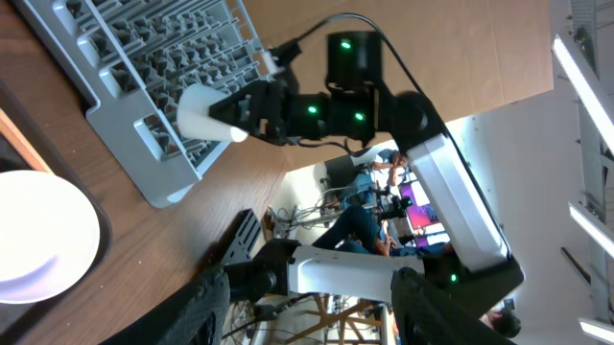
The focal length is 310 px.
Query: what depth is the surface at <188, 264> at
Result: 505 mm
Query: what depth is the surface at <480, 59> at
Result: 811 mm
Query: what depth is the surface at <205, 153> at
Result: 594 mm
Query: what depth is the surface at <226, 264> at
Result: 560 mm
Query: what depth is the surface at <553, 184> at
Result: 3491 mm
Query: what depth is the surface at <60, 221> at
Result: 328 mm
